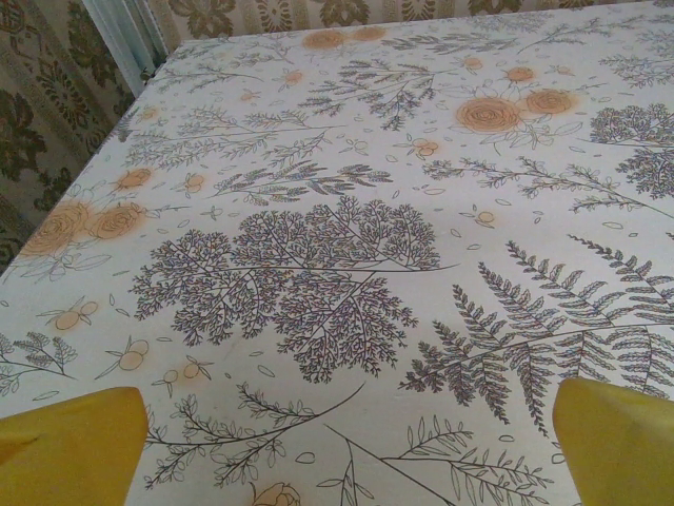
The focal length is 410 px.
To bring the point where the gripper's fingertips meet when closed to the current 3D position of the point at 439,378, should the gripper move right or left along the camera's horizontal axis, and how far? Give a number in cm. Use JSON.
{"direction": "right", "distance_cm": 3.7}

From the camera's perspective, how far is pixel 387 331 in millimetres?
177

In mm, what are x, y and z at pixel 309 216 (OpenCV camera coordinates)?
(-17, -21, 228)

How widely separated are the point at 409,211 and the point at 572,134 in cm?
11.6

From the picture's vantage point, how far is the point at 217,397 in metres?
0.17

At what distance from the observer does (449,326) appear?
17.5 centimetres

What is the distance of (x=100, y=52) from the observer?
0.40m

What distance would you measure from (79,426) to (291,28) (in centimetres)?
43.0

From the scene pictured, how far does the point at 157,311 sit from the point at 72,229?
3.86 inches

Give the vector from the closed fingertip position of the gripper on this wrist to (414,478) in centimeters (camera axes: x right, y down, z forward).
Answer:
(2.4, 4.3, 4.7)

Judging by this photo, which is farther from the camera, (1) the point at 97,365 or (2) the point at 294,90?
(2) the point at 294,90

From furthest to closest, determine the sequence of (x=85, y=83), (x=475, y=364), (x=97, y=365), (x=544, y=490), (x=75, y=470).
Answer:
(x=85, y=83) > (x=97, y=365) > (x=475, y=364) > (x=544, y=490) > (x=75, y=470)

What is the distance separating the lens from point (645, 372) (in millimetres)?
153

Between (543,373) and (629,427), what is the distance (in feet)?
0.31

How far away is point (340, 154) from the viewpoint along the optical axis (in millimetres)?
260

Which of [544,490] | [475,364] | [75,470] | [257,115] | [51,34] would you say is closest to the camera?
[75,470]

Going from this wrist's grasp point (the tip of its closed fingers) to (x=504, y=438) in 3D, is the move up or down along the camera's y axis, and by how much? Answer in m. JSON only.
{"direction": "down", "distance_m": 0.031}

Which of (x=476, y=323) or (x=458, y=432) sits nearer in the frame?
(x=458, y=432)

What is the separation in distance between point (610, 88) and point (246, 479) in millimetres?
311

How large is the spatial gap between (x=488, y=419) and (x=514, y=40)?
0.30 m

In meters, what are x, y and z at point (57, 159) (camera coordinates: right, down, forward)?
(-0.242, -0.080, 0.346)

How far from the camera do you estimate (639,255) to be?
185mm

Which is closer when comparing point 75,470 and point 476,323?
point 75,470

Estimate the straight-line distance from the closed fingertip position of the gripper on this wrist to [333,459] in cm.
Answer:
6.7

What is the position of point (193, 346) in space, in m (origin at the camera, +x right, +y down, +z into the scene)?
(-0.067, 0.042, 0.185)

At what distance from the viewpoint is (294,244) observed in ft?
0.71

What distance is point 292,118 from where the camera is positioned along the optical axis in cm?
29.3
